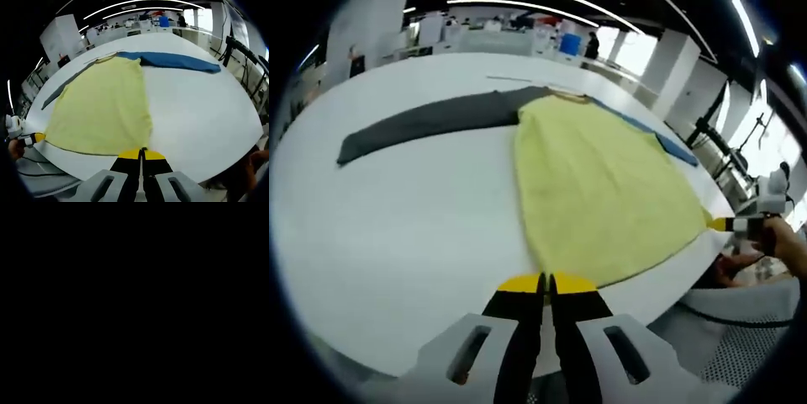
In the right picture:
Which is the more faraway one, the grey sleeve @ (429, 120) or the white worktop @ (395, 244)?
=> The grey sleeve.
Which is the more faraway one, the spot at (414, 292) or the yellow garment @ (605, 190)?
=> The yellow garment @ (605, 190).
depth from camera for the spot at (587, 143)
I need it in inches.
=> 10.4 in.
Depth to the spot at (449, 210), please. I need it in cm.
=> 14.5 cm.
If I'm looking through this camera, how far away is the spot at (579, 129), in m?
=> 0.288 m.
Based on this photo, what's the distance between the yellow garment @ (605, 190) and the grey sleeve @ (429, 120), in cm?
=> 28.6 cm.
